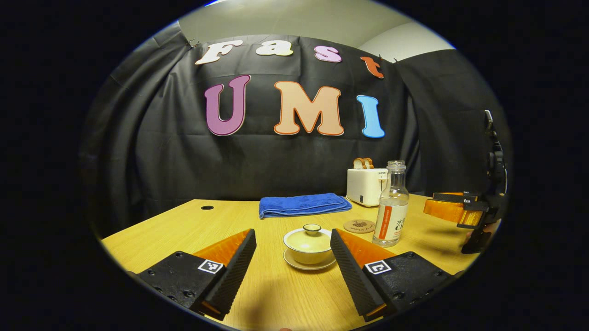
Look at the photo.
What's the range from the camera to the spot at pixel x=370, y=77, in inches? 26.2 inches
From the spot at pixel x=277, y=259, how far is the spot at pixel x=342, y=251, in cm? 16.9 centimeters
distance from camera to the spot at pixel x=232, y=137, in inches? 23.9 inches
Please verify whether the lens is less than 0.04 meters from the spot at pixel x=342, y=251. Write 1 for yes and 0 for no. 0
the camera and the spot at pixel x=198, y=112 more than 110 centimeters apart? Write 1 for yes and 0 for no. 0
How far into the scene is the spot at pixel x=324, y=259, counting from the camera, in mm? 178 millimeters
